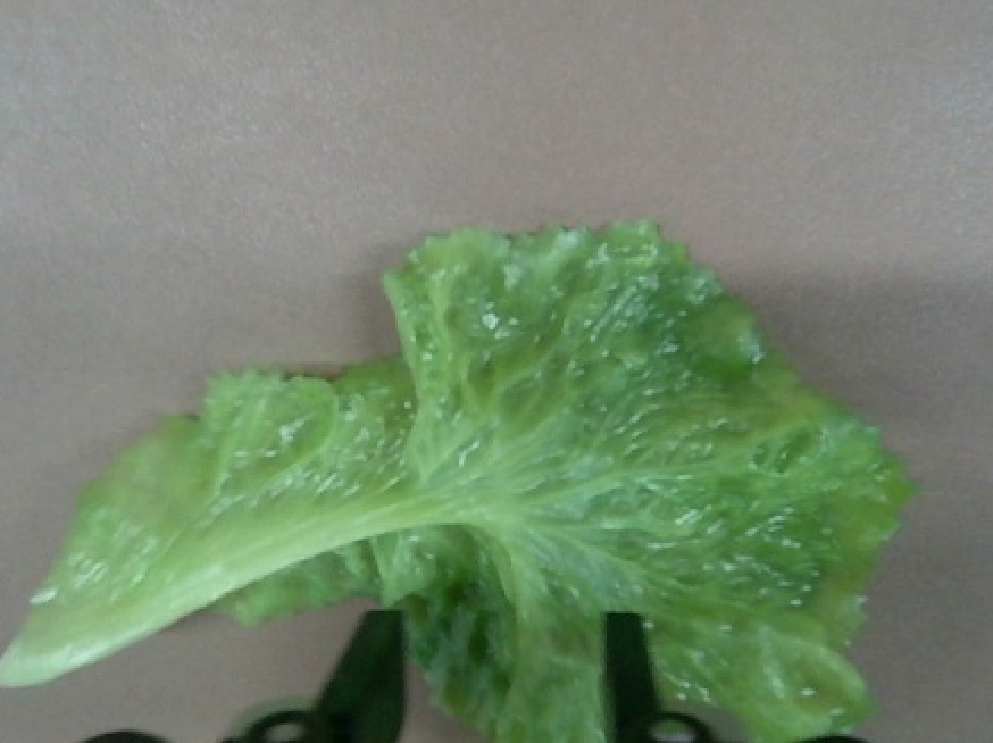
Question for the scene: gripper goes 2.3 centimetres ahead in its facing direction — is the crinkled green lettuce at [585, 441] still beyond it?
nope

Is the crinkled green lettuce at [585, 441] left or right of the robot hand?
I'm going with right.

